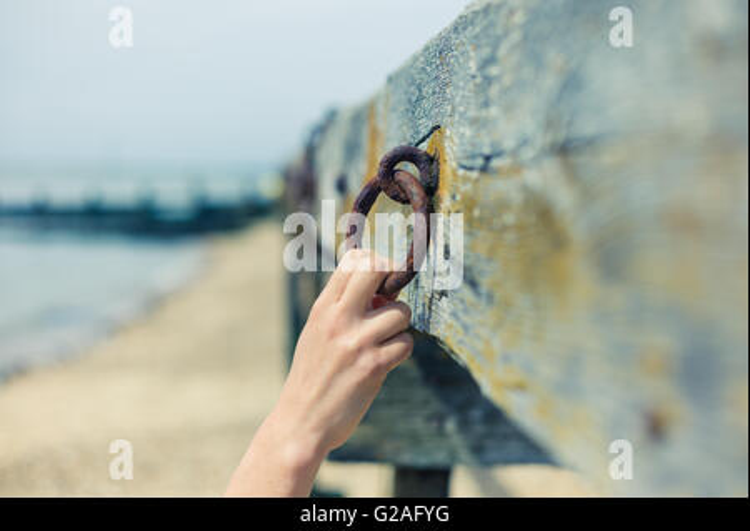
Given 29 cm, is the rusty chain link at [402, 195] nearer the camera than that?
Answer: Nope
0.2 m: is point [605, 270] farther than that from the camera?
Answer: Yep
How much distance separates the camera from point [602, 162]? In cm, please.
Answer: 40.6 cm
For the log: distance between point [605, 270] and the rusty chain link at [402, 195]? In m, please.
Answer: 0.247 m
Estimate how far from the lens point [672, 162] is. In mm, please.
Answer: 379 mm
